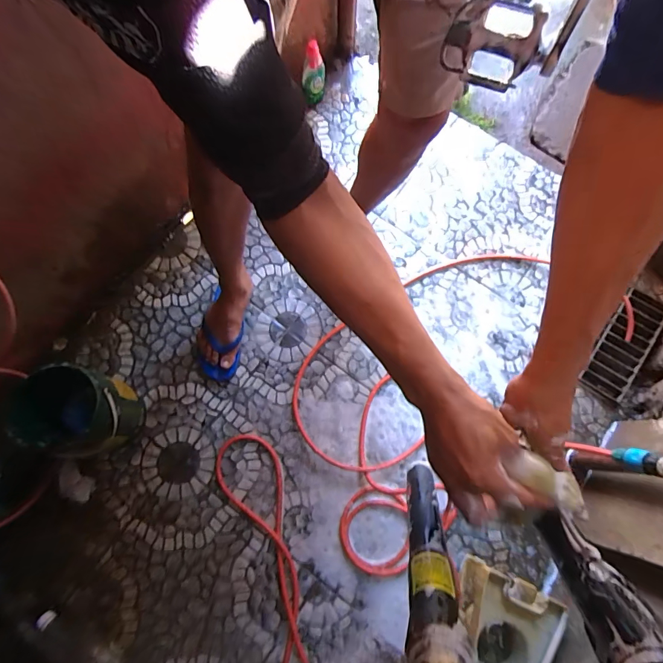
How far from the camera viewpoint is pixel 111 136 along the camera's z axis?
2.470 ft

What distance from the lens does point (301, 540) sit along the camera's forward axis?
82.4 centimetres

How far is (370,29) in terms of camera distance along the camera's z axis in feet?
4.31

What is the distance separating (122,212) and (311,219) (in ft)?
2.41

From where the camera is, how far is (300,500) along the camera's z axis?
85.4 centimetres

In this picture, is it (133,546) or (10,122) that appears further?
(133,546)

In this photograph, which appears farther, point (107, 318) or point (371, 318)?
point (107, 318)

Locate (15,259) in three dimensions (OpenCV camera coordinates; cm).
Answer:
(-59.0, -13.2, 72.1)

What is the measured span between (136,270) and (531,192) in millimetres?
1095

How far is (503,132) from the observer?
3.846ft

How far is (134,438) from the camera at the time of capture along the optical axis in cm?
87.6

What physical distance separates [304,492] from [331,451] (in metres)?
0.11

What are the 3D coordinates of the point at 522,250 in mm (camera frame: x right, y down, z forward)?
(515, -216, 1051)

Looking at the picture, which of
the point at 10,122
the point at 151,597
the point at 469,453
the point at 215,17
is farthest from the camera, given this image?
the point at 151,597

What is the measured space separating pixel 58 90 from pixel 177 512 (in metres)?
0.82

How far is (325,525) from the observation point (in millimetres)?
835

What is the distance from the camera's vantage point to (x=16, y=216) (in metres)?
0.69

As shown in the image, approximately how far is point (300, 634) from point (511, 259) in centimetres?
103.0

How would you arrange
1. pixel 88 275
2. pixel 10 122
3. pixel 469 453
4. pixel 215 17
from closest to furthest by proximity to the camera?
1. pixel 215 17
2. pixel 469 453
3. pixel 10 122
4. pixel 88 275

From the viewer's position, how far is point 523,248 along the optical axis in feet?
3.44

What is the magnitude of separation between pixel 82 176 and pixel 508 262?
39.69 inches

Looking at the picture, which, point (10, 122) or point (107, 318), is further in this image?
point (107, 318)

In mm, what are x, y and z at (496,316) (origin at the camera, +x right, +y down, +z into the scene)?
(427, -36, 999)
